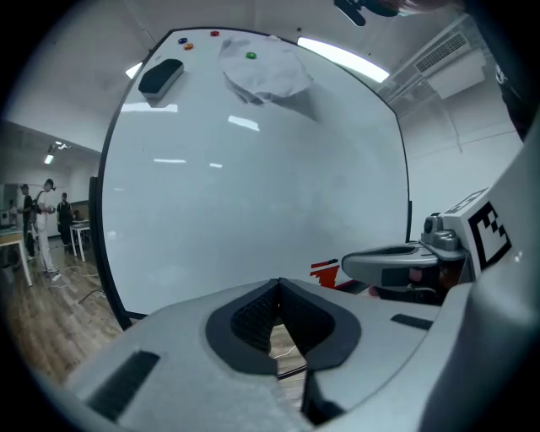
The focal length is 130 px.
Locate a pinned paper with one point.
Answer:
[265,72]

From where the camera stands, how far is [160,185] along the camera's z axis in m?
0.19

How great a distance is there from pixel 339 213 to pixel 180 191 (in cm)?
38.2

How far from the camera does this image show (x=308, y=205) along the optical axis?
29.6 cm

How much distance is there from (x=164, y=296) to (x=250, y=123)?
0.42 metres

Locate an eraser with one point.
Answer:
[161,75]

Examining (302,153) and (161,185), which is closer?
(161,185)

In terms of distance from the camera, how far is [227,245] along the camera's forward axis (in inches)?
9.54

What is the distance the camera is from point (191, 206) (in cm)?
21.6

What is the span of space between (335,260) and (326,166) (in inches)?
10.37

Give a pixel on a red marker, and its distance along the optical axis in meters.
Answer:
[320,264], 0.320 meters

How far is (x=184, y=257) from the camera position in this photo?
21.5 centimetres

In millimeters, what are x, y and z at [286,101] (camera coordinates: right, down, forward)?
(34, -295, 260)

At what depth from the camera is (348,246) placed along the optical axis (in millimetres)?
353

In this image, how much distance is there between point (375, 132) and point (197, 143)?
64.7 centimetres

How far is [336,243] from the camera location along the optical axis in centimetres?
33.4

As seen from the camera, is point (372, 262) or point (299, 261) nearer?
point (372, 262)

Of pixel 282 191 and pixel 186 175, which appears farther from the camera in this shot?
pixel 282 191

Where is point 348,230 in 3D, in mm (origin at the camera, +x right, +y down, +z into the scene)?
(228, 43, 349)

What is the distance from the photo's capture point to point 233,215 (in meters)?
0.24
